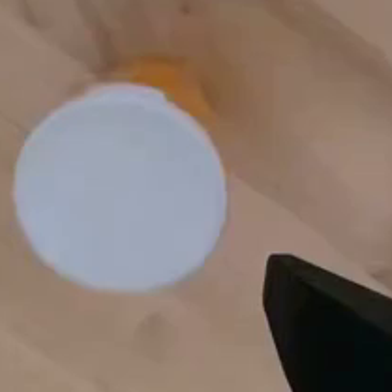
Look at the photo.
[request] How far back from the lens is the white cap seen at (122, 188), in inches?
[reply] Estimated at 5.0 in.
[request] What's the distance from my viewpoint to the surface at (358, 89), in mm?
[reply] About 184 mm from the camera.
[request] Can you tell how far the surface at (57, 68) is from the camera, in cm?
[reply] Depth: 18.3 cm.
